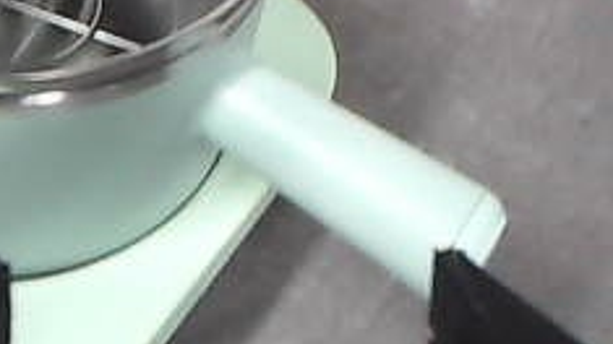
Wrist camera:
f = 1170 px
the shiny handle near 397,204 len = 7.8 centimetres
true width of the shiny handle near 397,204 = 2.8 centimetres
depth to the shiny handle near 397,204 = 29.2 centimetres
